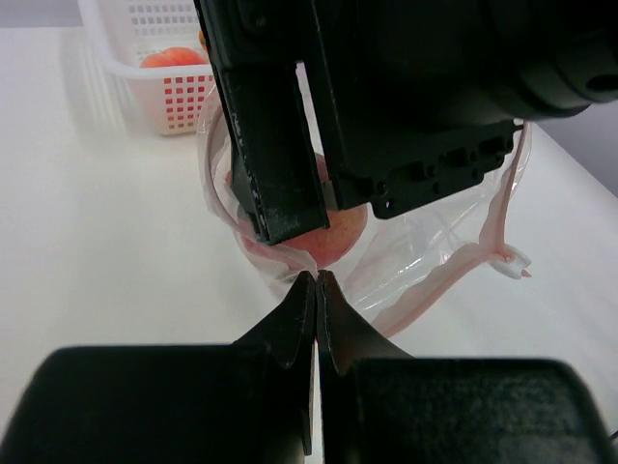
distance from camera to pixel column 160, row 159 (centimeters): 40.5
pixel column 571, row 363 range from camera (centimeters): 34.9
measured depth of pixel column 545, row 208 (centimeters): 47.6
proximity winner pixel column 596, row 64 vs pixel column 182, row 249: pixel column 596, row 64
